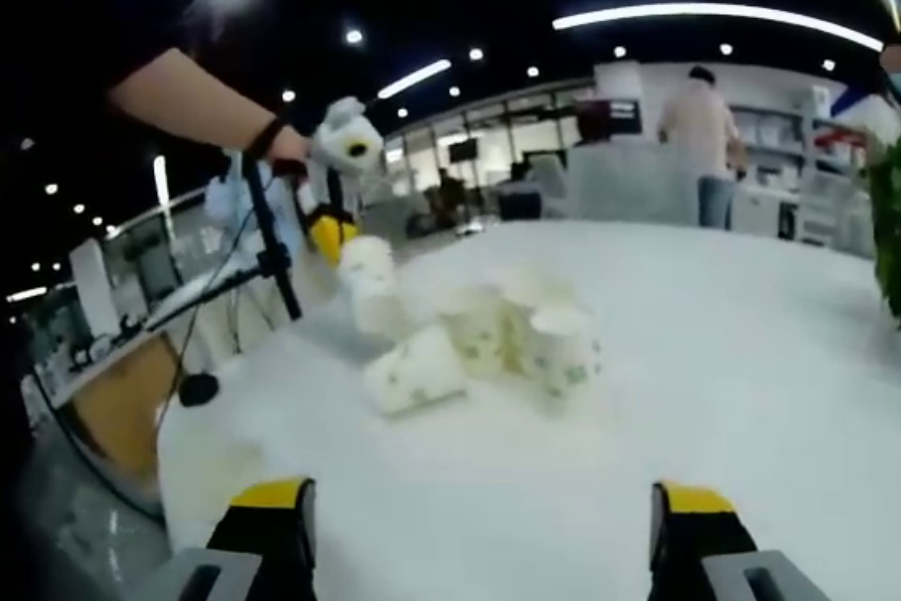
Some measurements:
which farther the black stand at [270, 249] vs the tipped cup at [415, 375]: black stand
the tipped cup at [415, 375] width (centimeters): 9
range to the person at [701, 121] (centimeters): 149
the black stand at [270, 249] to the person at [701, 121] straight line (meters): 2.36
